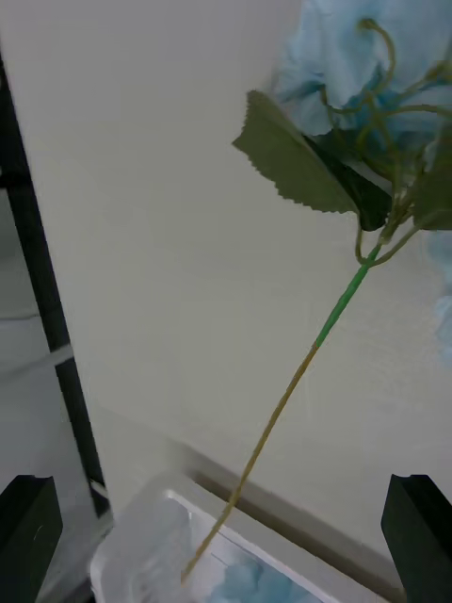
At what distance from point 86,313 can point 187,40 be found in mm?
273

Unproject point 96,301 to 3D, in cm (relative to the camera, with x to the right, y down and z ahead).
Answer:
(-12.9, 0.0, 37.5)

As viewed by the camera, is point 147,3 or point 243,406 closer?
point 147,3

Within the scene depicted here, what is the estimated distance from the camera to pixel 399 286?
8.02 inches

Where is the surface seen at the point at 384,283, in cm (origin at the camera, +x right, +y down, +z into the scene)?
(9.1, -1.0, 20.8)

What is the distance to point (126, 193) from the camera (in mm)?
293

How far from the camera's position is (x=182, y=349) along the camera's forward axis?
328 mm

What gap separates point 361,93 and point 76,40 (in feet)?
0.699

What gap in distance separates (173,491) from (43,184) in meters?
0.318

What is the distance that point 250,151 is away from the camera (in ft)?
0.727

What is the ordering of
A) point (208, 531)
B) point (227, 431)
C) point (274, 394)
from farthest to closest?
point (208, 531) > point (227, 431) > point (274, 394)

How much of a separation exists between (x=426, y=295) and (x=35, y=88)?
13.25 inches

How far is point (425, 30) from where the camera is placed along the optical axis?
0.156 m

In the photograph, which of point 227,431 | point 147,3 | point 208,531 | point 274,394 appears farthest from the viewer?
point 208,531

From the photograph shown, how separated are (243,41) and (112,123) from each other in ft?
0.392

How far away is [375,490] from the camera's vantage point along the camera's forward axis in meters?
0.267

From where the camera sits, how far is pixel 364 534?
0.290m

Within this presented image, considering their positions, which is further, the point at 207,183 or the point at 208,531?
the point at 208,531

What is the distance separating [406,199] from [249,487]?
0.962 ft

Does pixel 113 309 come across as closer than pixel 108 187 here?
No

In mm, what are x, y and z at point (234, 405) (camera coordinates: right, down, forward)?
(9, 89, 318)

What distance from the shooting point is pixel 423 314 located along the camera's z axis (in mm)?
202

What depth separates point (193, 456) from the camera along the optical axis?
38.4 centimetres
